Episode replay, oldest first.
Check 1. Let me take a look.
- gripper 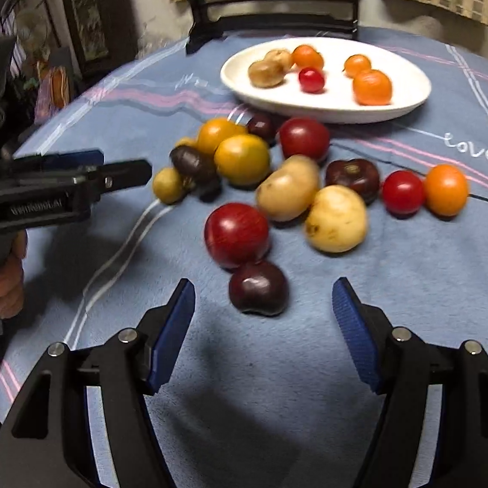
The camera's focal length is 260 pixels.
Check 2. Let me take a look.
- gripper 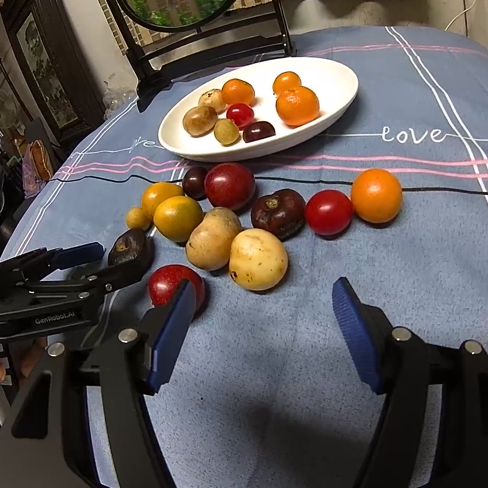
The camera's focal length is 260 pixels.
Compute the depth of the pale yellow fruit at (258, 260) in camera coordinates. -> About 15.2 cm.
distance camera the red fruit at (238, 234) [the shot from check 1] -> Its depth is about 13.6 cm.
